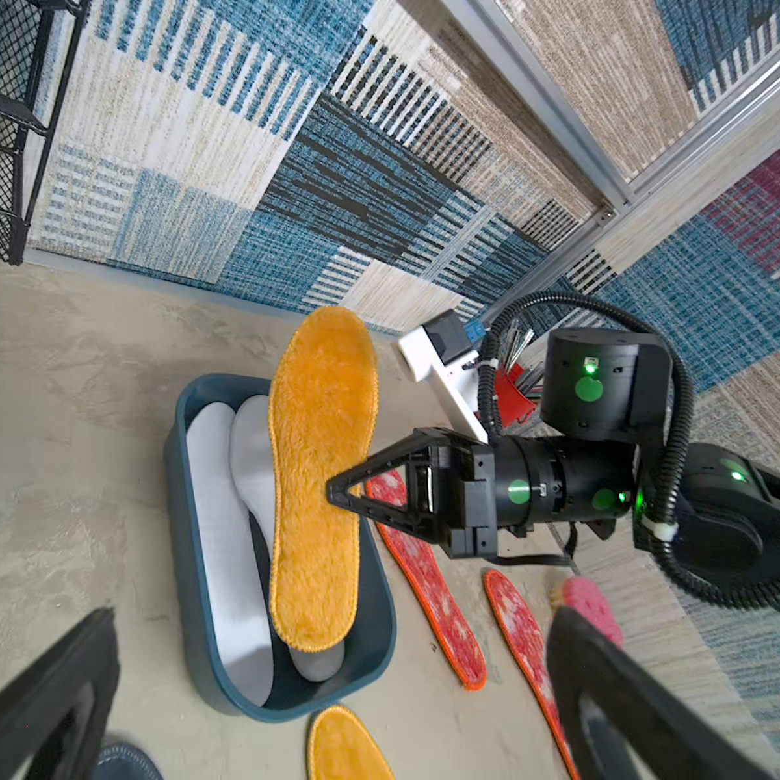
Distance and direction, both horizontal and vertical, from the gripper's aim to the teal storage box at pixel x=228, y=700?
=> Left: 6.3 cm, down: 18.5 cm.
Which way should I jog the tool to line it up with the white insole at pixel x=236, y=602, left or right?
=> Left.
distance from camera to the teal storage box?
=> 25.5 cm.
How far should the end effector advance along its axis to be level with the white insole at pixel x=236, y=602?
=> 16.3 cm.
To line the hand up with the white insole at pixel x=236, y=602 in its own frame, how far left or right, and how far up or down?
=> Left: 7.6 cm, down: 20.5 cm.
